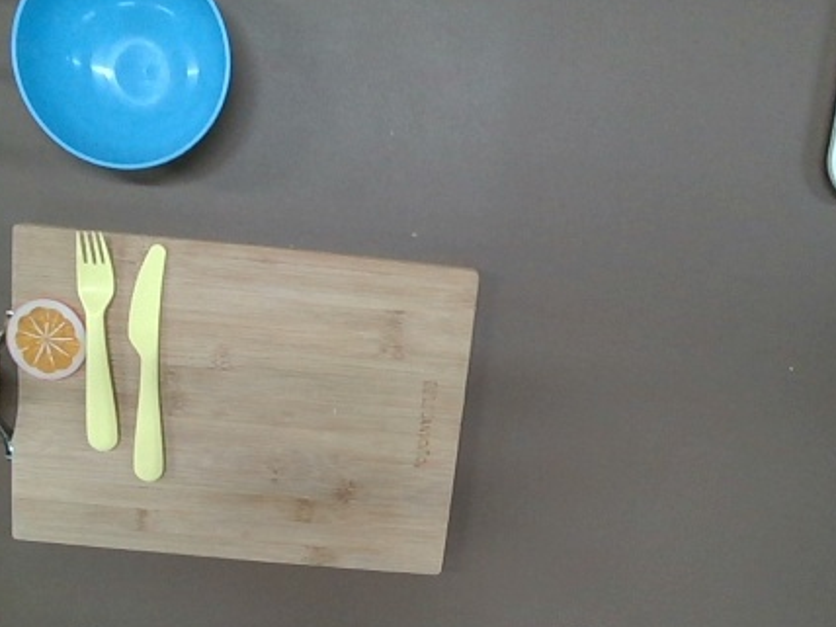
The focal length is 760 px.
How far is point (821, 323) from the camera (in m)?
0.572
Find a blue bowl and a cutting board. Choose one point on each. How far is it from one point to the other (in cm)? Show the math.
Blue bowl: pixel (120, 51), depth ≈ 50.3 cm
Cutting board: pixel (315, 364), depth ≈ 55.1 cm
Difference across the image ≈ 24.4 cm
Depth difference = 55.1 - 50.3 = 4.8 cm
Distance = √(difference across the image² + depth difference²) = √(24.4² + 4.8²) = 24.9 cm
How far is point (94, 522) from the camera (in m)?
0.571
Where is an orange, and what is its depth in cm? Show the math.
Pixel: (47, 333)
Opposite edges: (44, 299), (44, 377)
Size in pixels = 377 - 299 = 78 px
Actual size ≈ 5.6 cm
Distance from the camera = focal length · actual size / size in pixels = 760 · 5.6 / 78 = 54.6 cm
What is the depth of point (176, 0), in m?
0.483
